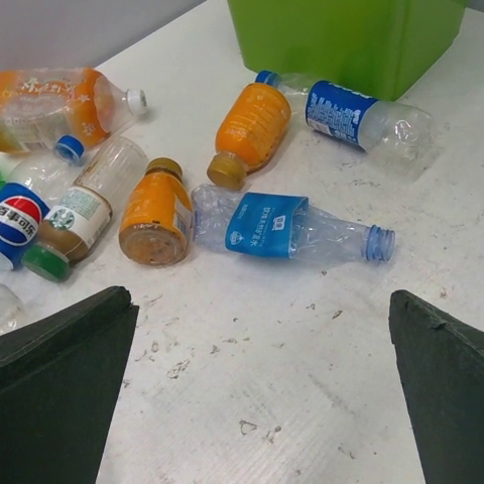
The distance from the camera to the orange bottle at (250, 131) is 46.0 centimeters.
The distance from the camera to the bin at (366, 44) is 45.4 centimeters.
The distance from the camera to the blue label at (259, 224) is 41.6 centimeters.
